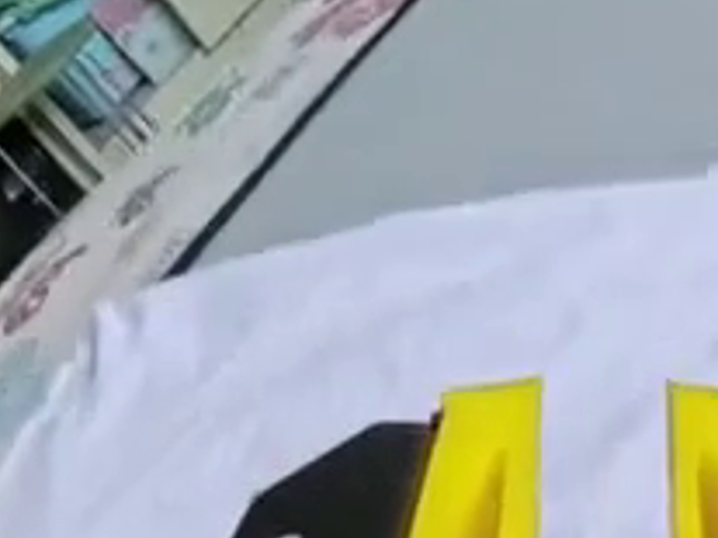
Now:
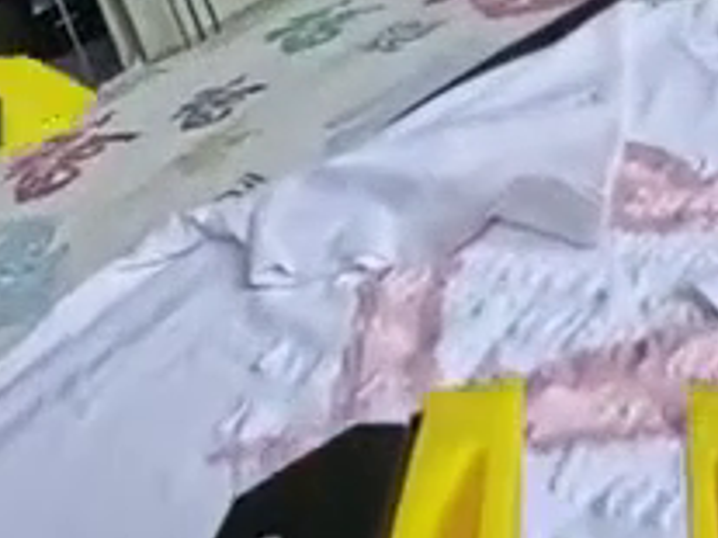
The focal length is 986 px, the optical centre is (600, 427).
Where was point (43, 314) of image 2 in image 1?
[36, 411]
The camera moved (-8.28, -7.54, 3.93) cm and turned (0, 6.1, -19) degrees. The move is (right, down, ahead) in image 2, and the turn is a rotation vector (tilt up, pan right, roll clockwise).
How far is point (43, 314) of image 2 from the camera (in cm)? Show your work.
Match in image 1: (36, 411)
Lens distortion: too large to triangulate
Depth by eye: about 47.8 cm
